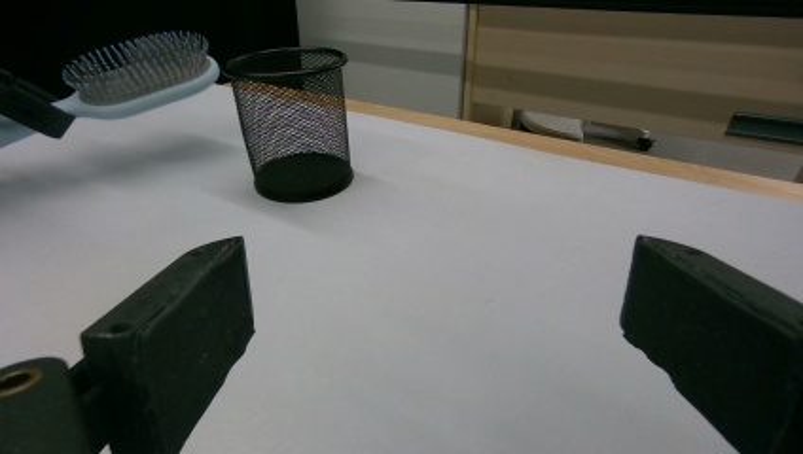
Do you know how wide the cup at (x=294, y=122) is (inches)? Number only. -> 3.0
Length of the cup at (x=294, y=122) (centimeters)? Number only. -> 12.7
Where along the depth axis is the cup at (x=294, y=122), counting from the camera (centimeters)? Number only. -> 28.7
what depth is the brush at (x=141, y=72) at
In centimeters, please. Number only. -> 33.9
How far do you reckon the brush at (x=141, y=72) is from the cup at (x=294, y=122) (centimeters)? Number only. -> 16.0
